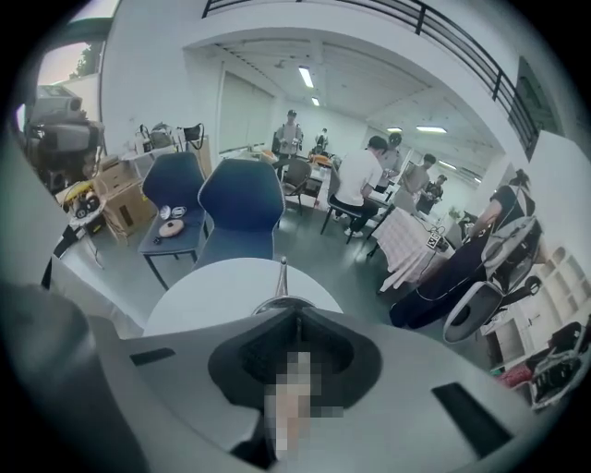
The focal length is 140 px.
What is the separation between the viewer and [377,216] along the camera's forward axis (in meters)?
2.291

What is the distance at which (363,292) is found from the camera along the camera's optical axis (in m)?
1.347

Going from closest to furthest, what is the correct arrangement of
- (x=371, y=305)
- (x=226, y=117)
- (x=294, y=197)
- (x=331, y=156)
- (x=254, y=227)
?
(x=254, y=227) → (x=371, y=305) → (x=294, y=197) → (x=226, y=117) → (x=331, y=156)

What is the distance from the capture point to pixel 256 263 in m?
0.433

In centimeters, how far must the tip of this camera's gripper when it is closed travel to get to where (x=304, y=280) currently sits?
31.2

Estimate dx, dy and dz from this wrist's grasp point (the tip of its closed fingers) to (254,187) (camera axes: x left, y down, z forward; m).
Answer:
(0.240, -0.353, 0.624)

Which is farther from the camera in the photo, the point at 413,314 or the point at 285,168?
the point at 285,168

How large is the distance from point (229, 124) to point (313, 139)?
3999 millimetres

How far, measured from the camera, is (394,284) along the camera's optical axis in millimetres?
1079

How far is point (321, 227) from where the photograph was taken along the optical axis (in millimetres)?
1991

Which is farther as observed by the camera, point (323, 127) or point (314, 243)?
point (323, 127)

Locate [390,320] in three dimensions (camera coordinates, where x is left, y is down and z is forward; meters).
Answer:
(-0.934, 0.811, 1.167)

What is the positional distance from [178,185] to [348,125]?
280.78 inches

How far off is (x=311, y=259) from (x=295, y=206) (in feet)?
3.489

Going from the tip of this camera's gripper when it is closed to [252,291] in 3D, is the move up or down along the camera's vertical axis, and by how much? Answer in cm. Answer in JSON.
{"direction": "down", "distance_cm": 8.9}

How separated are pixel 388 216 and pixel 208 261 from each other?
1.750 meters

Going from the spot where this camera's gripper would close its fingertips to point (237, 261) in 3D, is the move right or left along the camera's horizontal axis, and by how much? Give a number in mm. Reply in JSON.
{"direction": "left", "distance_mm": 187}

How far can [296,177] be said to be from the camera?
5.674 ft

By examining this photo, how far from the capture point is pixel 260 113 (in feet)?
14.598

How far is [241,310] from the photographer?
1.055 ft

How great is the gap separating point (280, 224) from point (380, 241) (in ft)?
4.126

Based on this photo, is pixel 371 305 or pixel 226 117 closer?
pixel 371 305

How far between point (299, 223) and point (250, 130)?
5.069m

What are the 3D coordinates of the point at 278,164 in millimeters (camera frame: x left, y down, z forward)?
(276, -1028, 1742)

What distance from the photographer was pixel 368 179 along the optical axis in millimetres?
1265

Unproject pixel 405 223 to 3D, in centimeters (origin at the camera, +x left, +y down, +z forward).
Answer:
(-101.2, -16.8, 112.9)

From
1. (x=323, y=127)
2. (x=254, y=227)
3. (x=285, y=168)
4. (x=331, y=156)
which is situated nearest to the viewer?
(x=254, y=227)
